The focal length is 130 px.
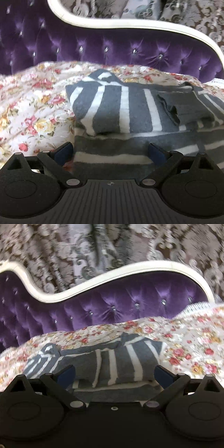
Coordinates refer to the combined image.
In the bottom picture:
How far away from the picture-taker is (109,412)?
51mm

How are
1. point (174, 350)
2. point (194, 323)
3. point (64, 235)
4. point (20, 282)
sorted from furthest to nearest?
point (20, 282) → point (64, 235) → point (194, 323) → point (174, 350)

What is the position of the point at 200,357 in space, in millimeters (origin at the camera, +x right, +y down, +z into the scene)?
(162, 40, 193)

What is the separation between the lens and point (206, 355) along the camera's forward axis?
19.1cm

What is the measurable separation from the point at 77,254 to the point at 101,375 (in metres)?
0.412

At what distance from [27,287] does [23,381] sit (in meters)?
0.622

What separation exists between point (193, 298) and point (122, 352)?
309 mm

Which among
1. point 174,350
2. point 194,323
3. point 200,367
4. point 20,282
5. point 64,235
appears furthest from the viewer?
point 20,282

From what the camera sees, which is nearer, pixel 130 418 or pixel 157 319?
pixel 130 418

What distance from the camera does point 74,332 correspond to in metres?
0.444

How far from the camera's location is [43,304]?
520 mm

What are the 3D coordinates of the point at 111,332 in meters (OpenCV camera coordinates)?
(-0.001, -0.008, 0.375)

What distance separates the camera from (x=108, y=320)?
0.448 meters

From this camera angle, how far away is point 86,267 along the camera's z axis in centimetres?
41.3

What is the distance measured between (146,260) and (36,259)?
0.466 m

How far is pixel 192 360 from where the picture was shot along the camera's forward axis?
0.196 m

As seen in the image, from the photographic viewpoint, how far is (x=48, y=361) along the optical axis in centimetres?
28.7

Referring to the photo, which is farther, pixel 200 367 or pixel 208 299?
pixel 208 299

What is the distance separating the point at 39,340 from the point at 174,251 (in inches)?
24.19

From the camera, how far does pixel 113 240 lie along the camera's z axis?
383 mm

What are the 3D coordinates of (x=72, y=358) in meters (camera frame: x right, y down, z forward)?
(-0.089, 0.049, 0.274)

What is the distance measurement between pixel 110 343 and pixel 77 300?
256mm

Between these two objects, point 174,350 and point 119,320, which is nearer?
point 174,350
